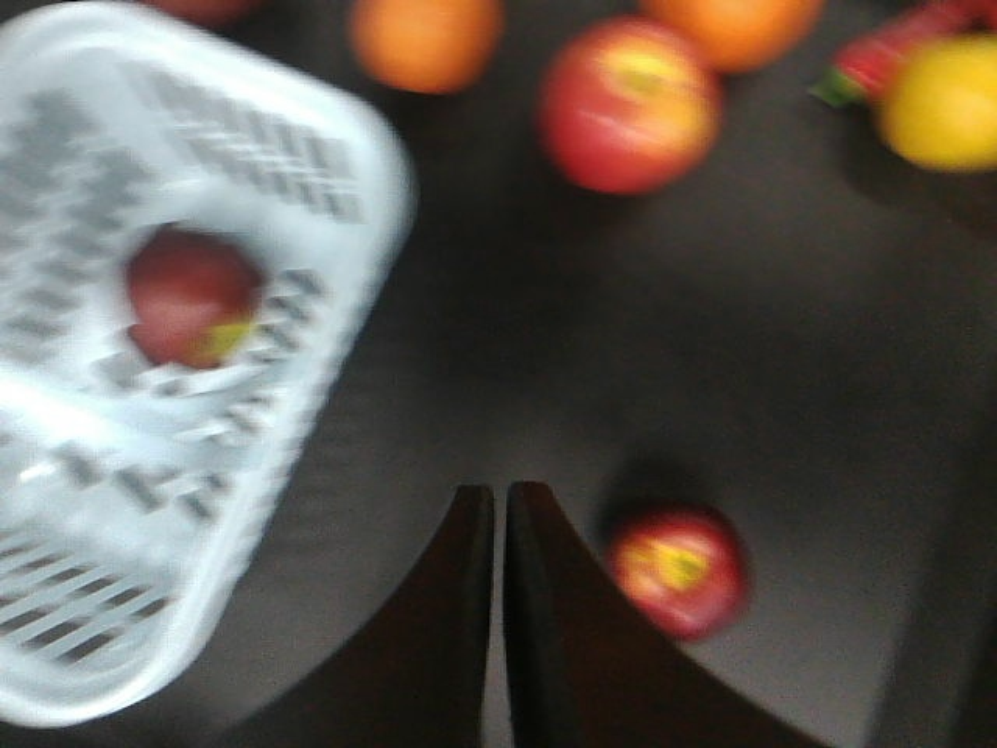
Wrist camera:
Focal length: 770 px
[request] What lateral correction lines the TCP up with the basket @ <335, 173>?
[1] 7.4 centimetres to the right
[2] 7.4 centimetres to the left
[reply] [2]
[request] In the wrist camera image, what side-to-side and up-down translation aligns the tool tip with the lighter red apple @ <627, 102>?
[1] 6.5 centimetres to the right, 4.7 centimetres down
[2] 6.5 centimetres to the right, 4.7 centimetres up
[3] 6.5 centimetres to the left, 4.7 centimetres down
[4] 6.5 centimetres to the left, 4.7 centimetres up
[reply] [2]
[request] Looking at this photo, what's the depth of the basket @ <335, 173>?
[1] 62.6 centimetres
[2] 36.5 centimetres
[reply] [2]
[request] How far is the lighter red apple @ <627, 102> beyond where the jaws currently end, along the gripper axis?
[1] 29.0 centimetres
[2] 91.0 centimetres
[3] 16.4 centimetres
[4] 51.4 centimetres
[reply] [1]
